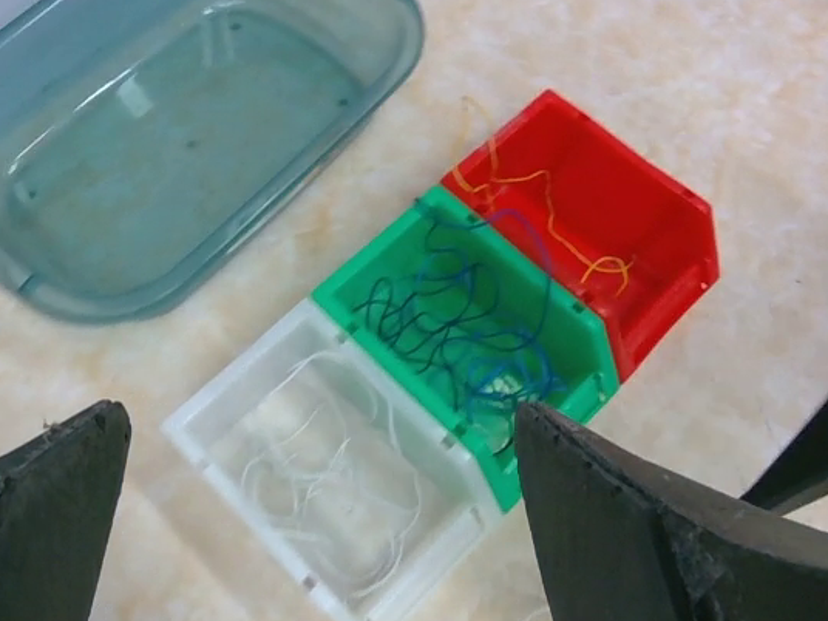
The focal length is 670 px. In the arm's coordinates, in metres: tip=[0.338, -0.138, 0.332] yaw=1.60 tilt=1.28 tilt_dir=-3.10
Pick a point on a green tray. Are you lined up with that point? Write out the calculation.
Green tray: at (396, 258)
Going straight down, the gripper lands at: (338, 552)
Gap right in the image ~ 0.041 m
Gap up in the image ~ 0.182 m
Image right, in the arm's axes = (cos(yaw), sin(yaw)) = (cos(1.60), sin(1.60)) = (-0.029, 1.000)
Image up, in the arm's axes = (-sin(yaw), cos(yaw)) = (-1.000, -0.029)
Move = gap right * image right + gap up * image up = 0.041 * (-0.029, 1.000) + 0.182 * (-1.000, -0.029) = (-0.183, 0.036) m
Goal = tip + move = (0.338, -0.138) + (-0.183, 0.036) = (0.155, -0.102) m
Length of the move = sqrt((-0.183)**2 + 0.036**2) = 0.187 m
Lined up (within 0.02 m)? 0.187 >= 0.02, so no
